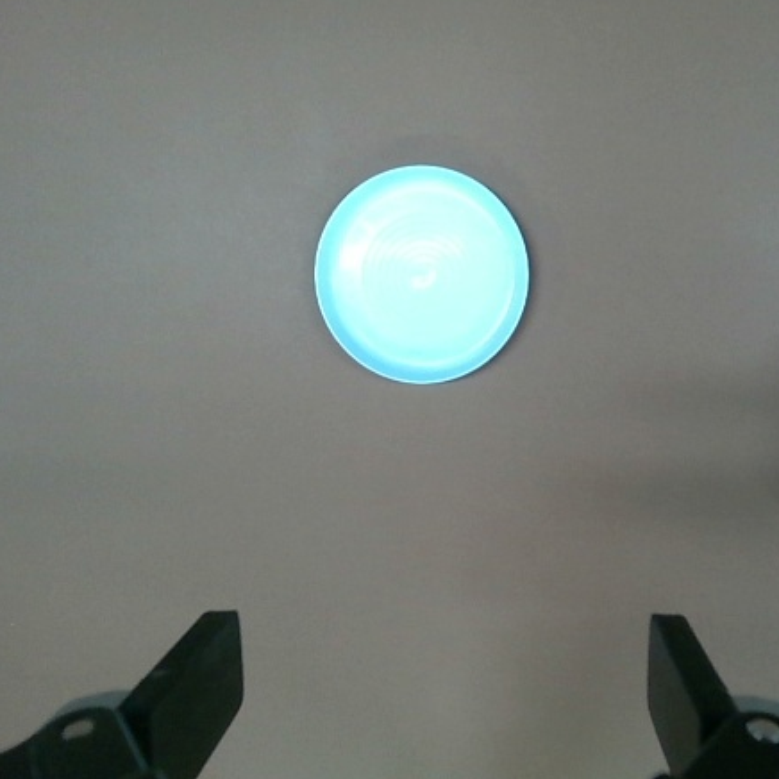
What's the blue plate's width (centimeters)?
18.6

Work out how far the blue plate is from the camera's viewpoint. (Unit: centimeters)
60.4

